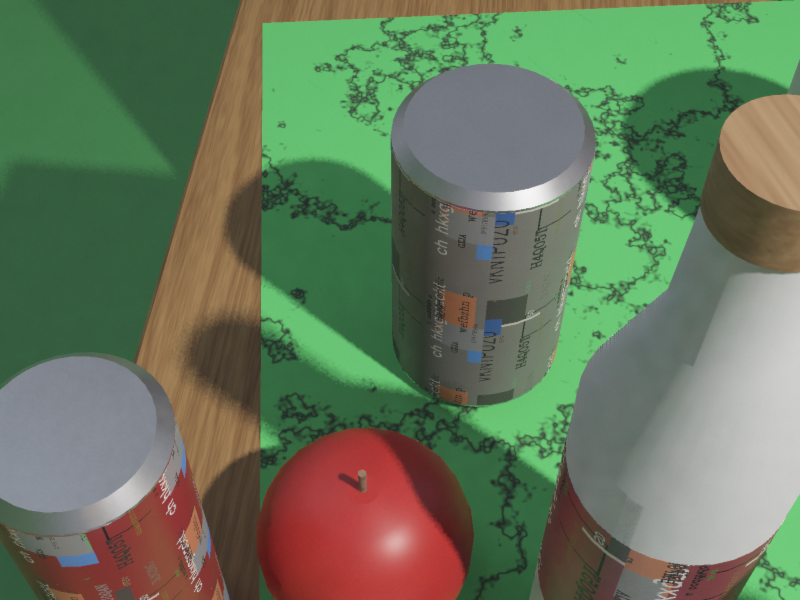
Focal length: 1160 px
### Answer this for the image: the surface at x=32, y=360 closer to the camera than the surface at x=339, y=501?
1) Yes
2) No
2) No

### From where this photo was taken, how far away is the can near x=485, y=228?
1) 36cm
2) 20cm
1) 36cm

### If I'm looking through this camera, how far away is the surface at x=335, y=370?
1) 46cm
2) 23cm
1) 46cm

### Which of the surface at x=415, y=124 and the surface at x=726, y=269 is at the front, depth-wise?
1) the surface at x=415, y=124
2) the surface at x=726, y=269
2) the surface at x=726, y=269

